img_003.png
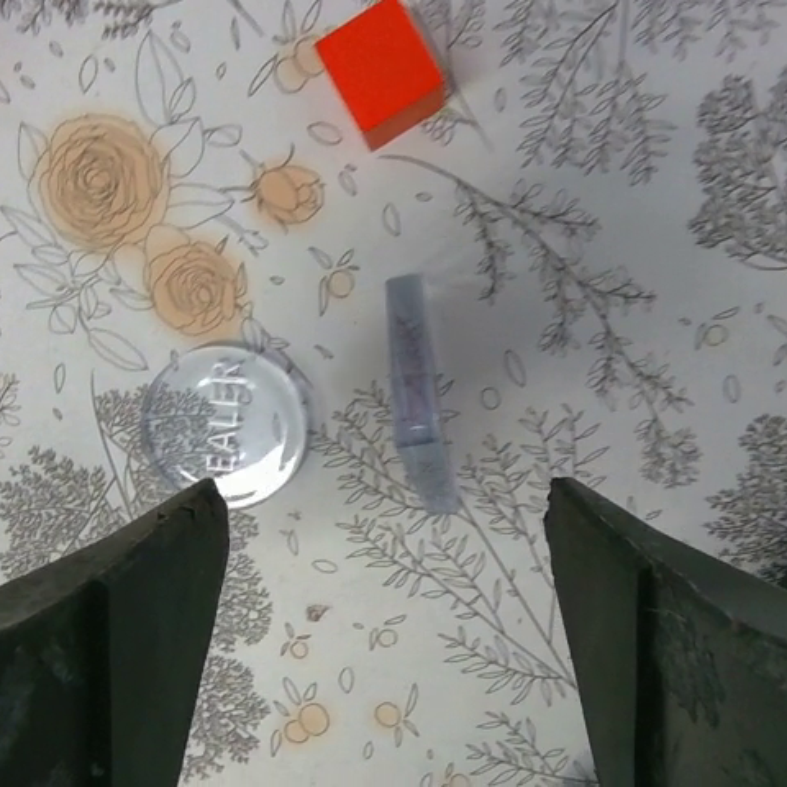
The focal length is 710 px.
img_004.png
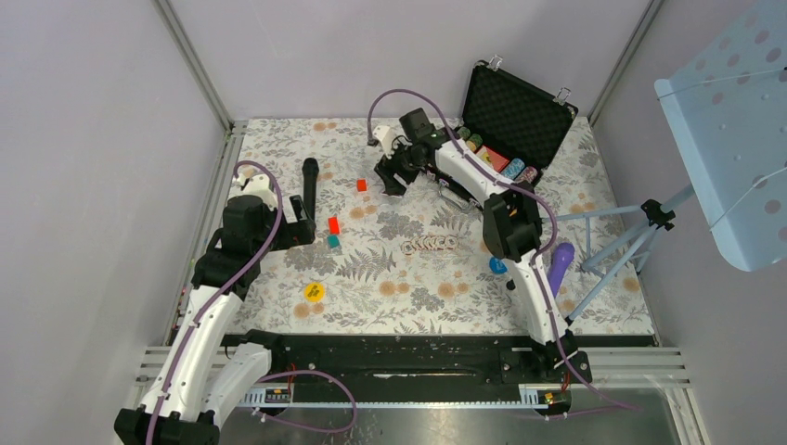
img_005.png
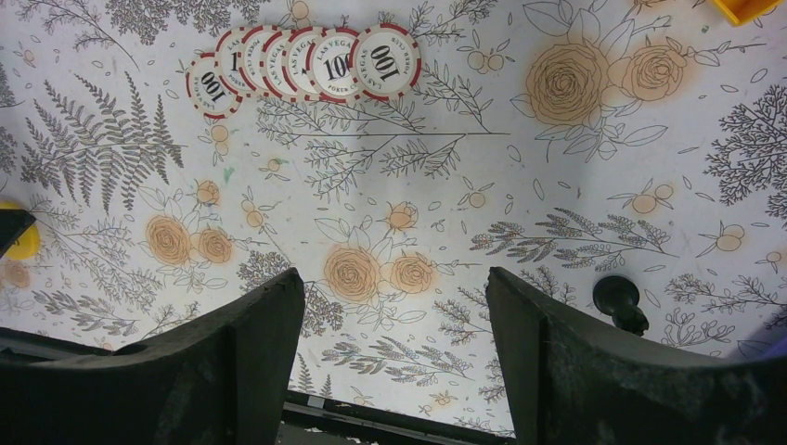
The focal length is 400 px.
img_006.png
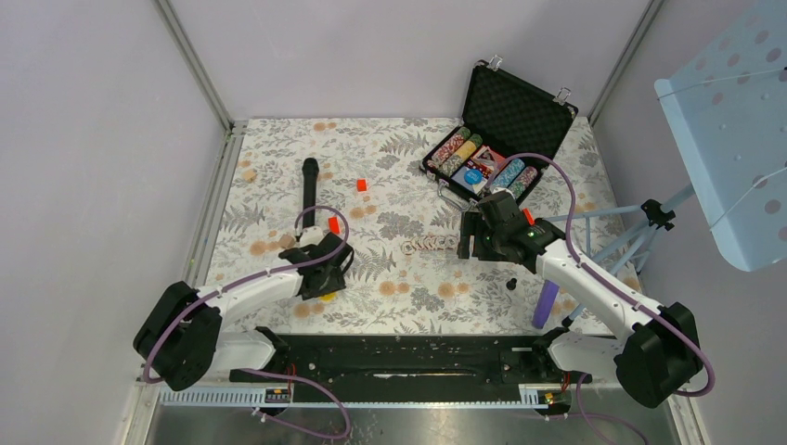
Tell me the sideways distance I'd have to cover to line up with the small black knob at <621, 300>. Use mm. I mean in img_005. right: 125
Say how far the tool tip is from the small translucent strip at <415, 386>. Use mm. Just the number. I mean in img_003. 62
